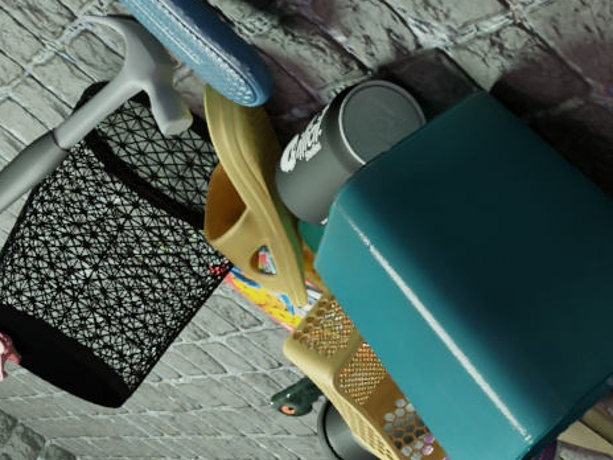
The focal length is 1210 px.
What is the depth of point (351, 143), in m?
0.916
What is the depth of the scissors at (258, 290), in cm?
123.9
